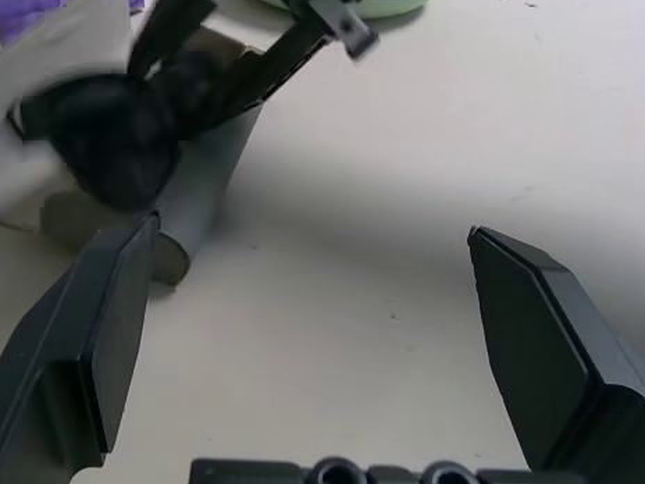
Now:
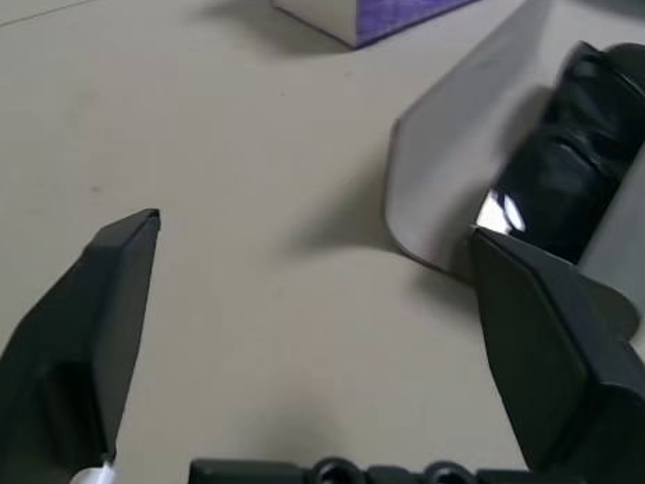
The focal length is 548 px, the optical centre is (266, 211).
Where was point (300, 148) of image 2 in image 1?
out of view
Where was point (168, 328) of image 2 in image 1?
out of view
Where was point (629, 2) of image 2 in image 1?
[255, 16]
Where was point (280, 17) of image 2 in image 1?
out of view
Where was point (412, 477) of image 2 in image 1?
on the gripper
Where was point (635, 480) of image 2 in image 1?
on the gripper
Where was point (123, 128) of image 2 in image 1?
out of view
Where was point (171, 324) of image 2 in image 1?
out of view
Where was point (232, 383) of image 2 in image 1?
out of view
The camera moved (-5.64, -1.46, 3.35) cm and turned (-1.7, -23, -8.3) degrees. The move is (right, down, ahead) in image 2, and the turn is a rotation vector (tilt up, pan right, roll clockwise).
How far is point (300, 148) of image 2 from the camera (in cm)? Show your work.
Match in image 1: out of view, so can't triangulate
Depth by eye ≈ 26.9 cm
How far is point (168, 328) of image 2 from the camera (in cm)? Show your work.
Match in image 1: out of view, so can't triangulate
Depth by eye ≈ 19.9 cm
